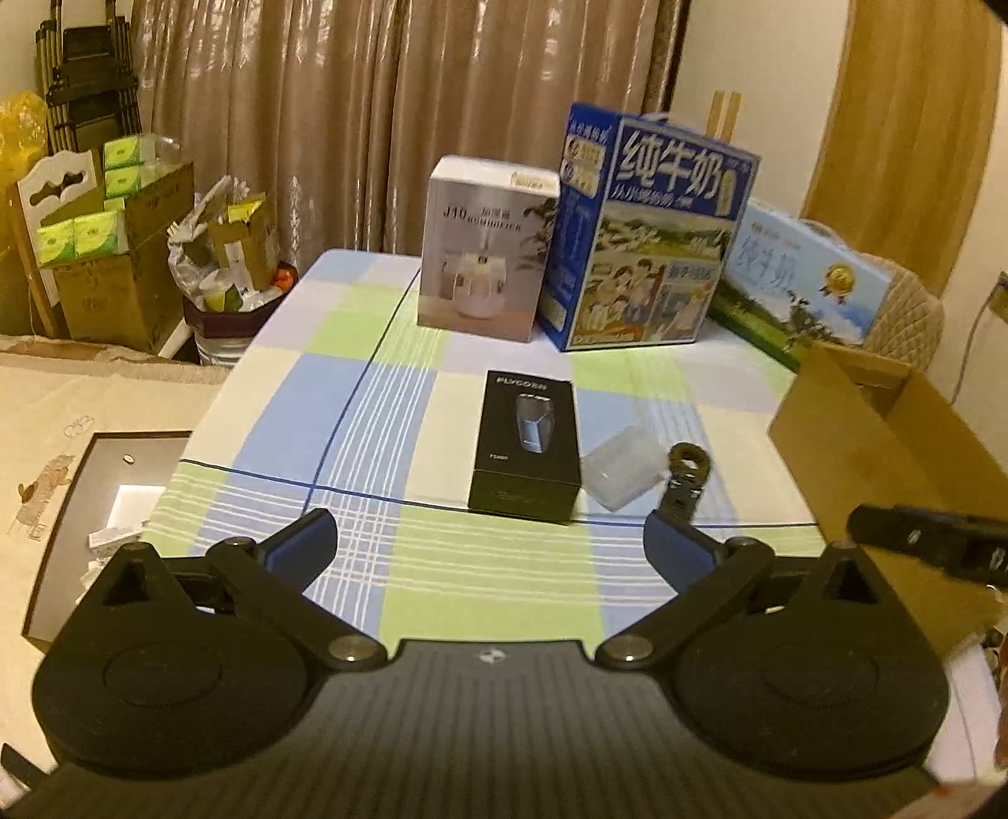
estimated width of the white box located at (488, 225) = 12.9 centimeters
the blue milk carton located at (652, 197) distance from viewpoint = 44.3 centimeters
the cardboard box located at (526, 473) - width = 7.7 centimeters
